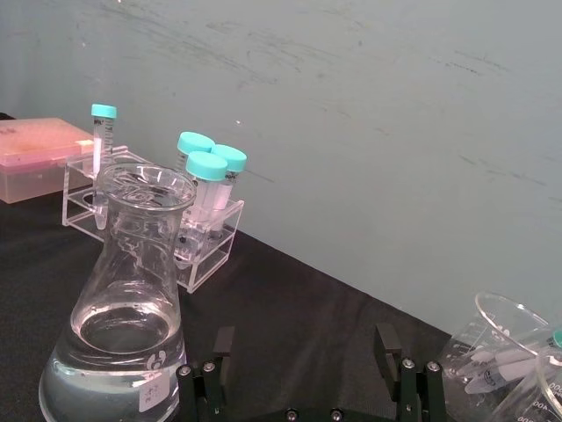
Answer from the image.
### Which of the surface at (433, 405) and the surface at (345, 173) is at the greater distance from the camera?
The surface at (345, 173).

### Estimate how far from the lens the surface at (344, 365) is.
31.7 cm.

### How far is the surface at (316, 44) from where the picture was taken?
60.0 cm.

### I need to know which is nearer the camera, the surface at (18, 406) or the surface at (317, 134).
The surface at (18, 406).

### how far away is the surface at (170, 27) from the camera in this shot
67.8 cm.

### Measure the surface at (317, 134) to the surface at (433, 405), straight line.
57.4 cm.

